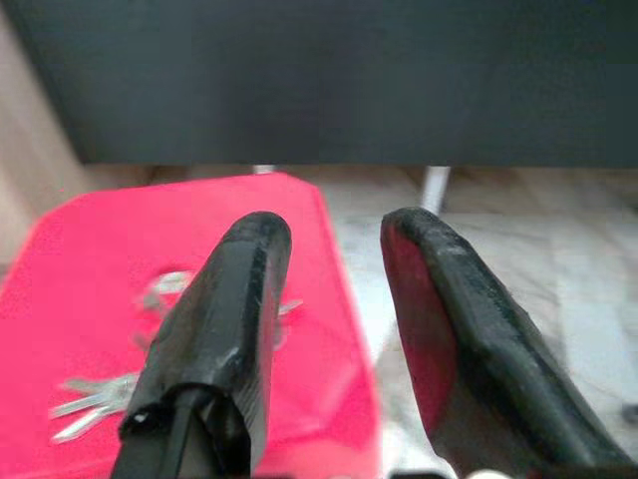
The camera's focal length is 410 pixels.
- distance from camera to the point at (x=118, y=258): 34 cm
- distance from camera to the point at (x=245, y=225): 8 cm
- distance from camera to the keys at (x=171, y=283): 32 cm
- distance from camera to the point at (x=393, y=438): 64 cm
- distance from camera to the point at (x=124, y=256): 34 cm
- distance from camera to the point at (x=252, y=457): 7 cm
